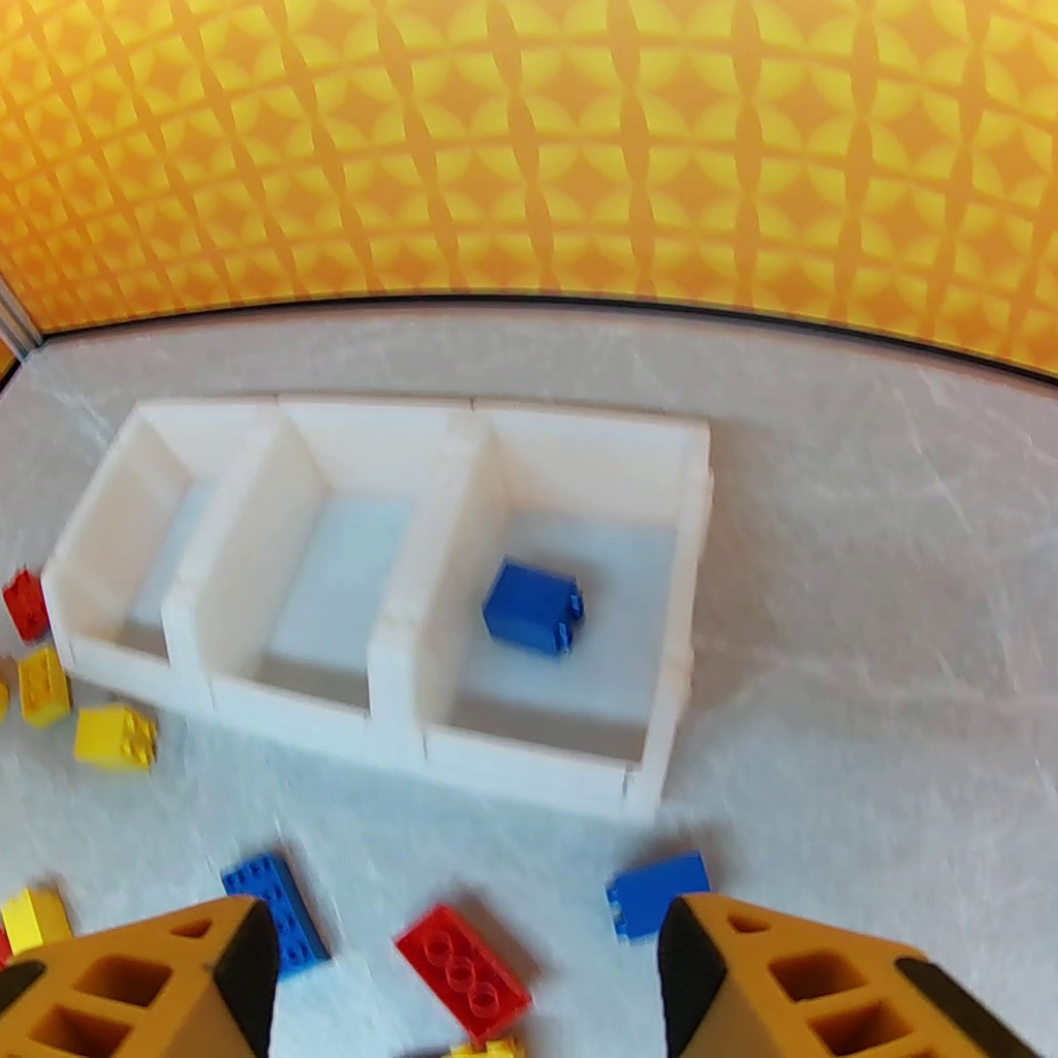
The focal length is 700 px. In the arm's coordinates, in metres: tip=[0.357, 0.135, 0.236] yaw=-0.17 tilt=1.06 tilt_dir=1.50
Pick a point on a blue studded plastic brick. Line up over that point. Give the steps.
Blue studded plastic brick: at (530, 605)
Where the gripper would land: (551, 946)
Offset right in the image: about 0.002 m
Offset up in the image: about 0.160 m
Image right, in the arm's axes = (cos(yaw), sin(yaw)) = (cos(-0.17), sin(-0.17)) = (0.986, -0.169)
Image up, in the arm's axes = (-sin(yaw), cos(yaw)) = (0.169, 0.986)
Move = offset right * image right + offset up * image up = 0.002 * (0.986, -0.169) + 0.160 * (0.169, 0.986) = (0.029, 0.157) m
Goal = tip + move = (0.357, 0.135) + (0.029, 0.157) = (0.386, 0.292) m
Distance to move = sqrt(0.029^2 + 0.157^2) = 0.160 m
Already lined up (within 0.02 m)? 0.160 >= 0.02, so no
